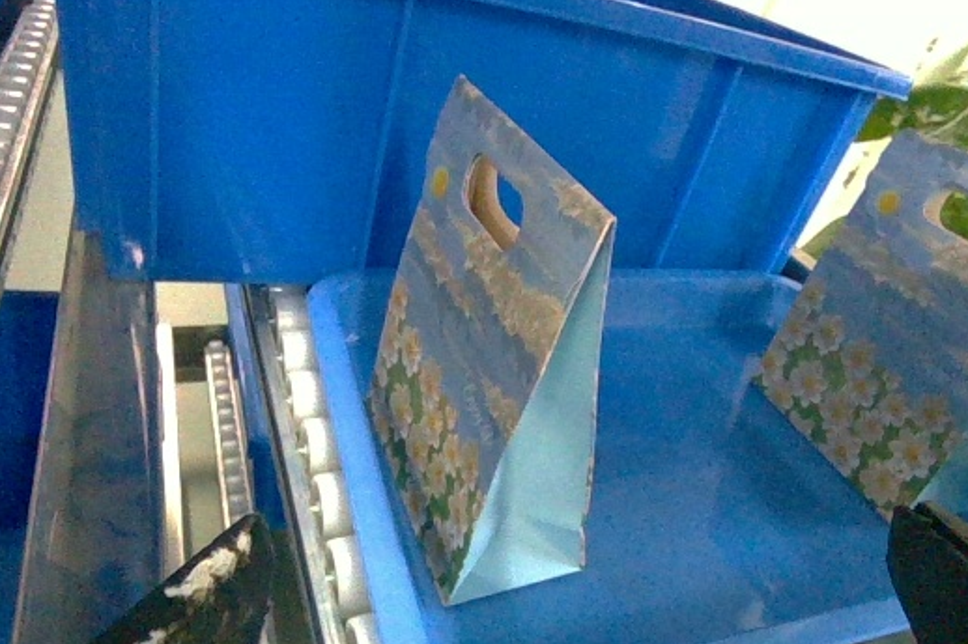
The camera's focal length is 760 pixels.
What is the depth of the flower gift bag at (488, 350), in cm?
26.5
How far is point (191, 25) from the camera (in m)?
0.304
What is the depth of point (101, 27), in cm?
29.3
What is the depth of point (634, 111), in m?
0.428
